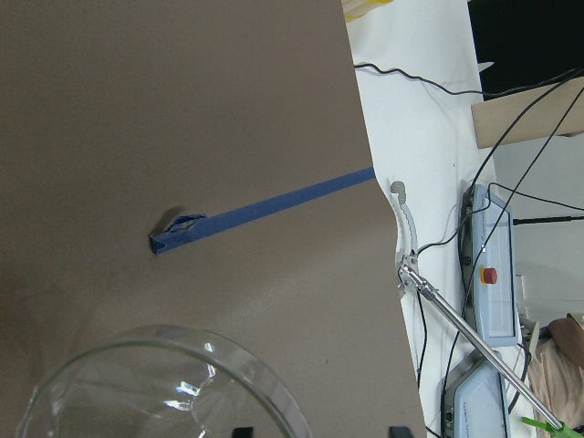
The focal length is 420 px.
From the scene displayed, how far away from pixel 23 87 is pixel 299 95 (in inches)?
7.11

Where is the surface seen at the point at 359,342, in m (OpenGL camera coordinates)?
(0.054, -0.097, -0.342)

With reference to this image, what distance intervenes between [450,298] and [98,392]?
658mm

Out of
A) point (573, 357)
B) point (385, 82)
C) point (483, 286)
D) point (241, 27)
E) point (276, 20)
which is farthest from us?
point (573, 357)

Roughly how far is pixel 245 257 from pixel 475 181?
0.727 metres

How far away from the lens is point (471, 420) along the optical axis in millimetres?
694

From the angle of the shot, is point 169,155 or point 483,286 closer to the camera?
point 169,155

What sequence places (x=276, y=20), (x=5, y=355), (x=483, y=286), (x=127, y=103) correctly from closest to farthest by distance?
1. (x=5, y=355)
2. (x=127, y=103)
3. (x=276, y=20)
4. (x=483, y=286)

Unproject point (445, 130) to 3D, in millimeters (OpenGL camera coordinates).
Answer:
(280, 167, -777)

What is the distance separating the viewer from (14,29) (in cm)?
17.6

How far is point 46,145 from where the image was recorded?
0.596 ft

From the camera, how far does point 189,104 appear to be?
0.780 ft

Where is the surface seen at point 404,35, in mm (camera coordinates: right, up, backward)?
(180, 300, -681)

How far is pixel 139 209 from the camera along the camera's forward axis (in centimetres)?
21.1

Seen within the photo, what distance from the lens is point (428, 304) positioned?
666mm

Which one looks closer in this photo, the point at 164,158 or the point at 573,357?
the point at 164,158

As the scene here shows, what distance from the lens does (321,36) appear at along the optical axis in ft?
1.094

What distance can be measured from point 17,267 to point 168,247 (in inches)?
2.70

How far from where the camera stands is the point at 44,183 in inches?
7.08

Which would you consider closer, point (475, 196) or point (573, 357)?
point (475, 196)

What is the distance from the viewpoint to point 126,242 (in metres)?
0.205

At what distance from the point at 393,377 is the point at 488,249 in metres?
0.519
